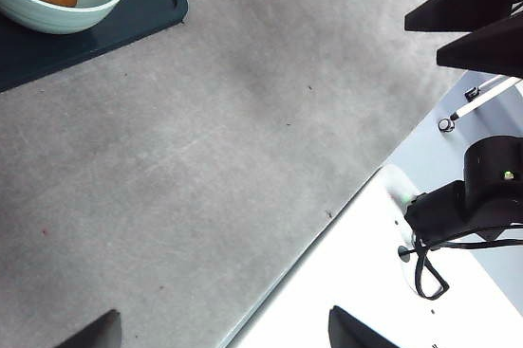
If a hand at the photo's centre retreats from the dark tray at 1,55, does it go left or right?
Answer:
right
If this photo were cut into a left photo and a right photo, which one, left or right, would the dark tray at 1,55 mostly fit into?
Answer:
left
